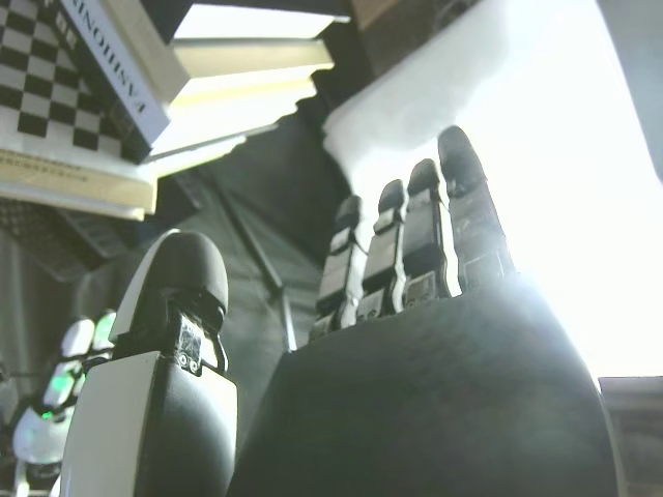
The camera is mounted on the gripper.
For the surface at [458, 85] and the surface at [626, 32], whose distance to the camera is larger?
surface at [458, 85]
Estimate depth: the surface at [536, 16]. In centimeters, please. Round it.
61
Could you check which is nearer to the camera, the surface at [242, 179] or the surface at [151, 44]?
surface at [151, 44]
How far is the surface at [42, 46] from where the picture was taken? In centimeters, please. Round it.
24
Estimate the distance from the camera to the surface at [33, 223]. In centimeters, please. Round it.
57
